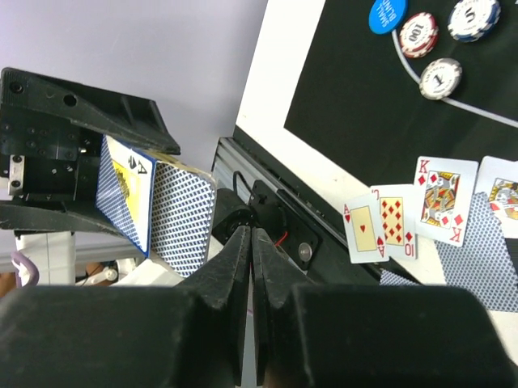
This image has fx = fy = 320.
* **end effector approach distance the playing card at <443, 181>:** 5.7 inches
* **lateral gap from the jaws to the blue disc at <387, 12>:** 6.4 inches to the right
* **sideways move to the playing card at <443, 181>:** 7.9 inches to the right
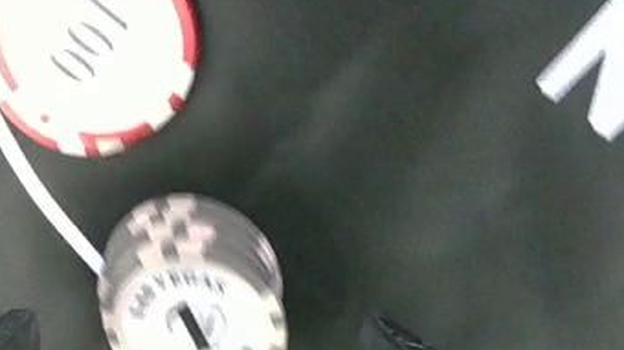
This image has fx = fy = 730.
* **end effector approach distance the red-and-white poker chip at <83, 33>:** 1.3 inches
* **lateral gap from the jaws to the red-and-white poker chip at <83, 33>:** 0.8 inches to the left
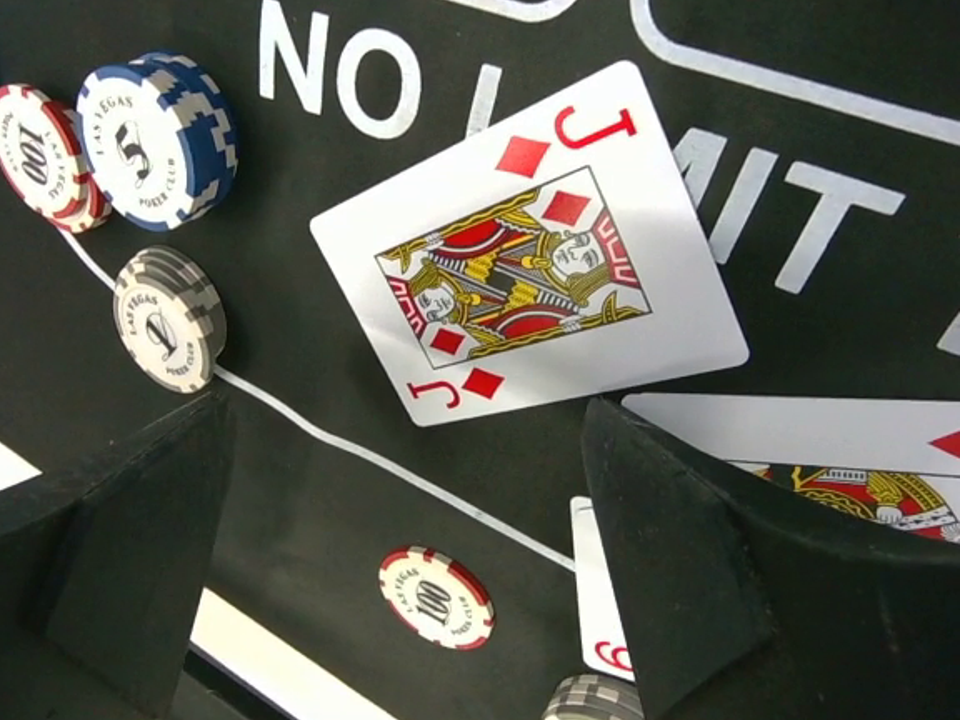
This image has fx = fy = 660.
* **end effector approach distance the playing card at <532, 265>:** 0.8 inches
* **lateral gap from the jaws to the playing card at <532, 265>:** 1.0 inches to the right
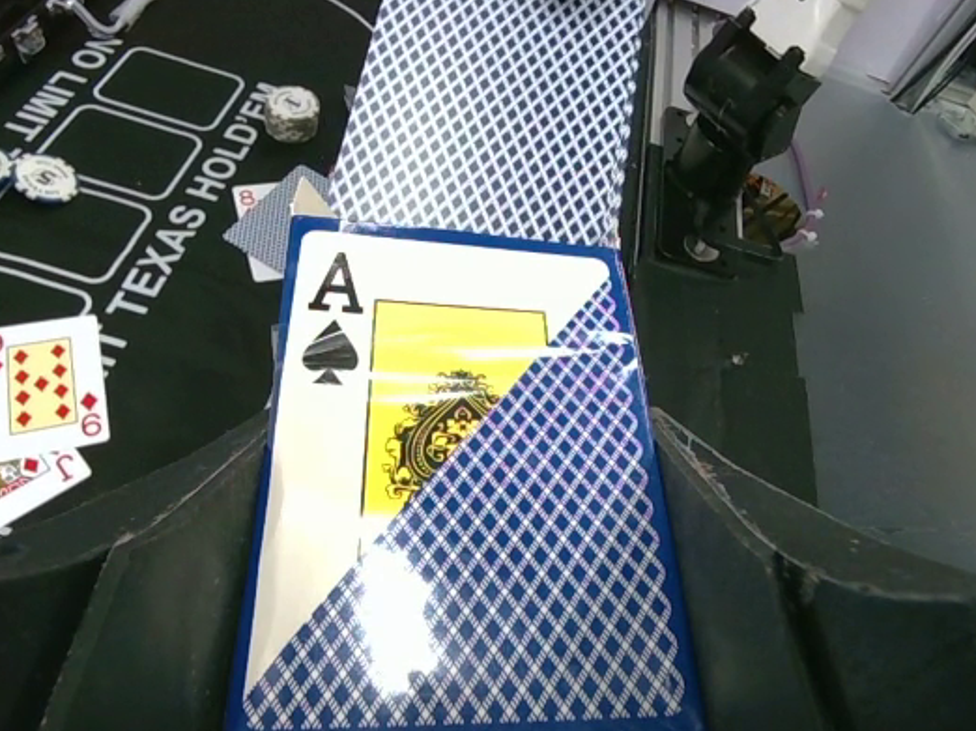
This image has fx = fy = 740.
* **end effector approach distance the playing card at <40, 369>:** 6.4 inches
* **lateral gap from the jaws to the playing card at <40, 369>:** 10.2 inches to the left
